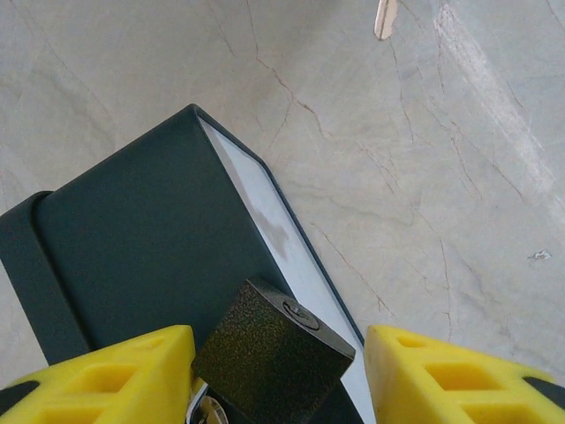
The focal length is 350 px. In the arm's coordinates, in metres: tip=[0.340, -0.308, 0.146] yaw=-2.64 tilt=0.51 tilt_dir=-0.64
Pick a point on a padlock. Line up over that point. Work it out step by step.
Padlock: pixel (266, 358)
Going straight down, the gripper lands at: (280, 344)
Offset right in the image ≈ 0.000 m
Offset up in the image ≈ 0.002 m
Image right, in the arm's axes = (cos(yaw), sin(yaw)) = (cos(-2.64), sin(-2.64)) = (-0.877, -0.481)
Image up, in the arm's axes = (-sin(yaw), cos(yaw)) = (0.481, -0.877)
Move = offset right × image right + offset up × image up = 0.000 × (-0.877, -0.481) + 0.002 × (0.481, -0.877) = (0.001, -0.002) m
New position = tip + move = (0.340, -0.308) + (0.001, -0.002) = (0.341, -0.310) m
Length of the move = √(0.001² + (-0.002)²) = 0.002 m
Lined up before the move (within 0.02 m)? 0.002 < 0.02, so yes
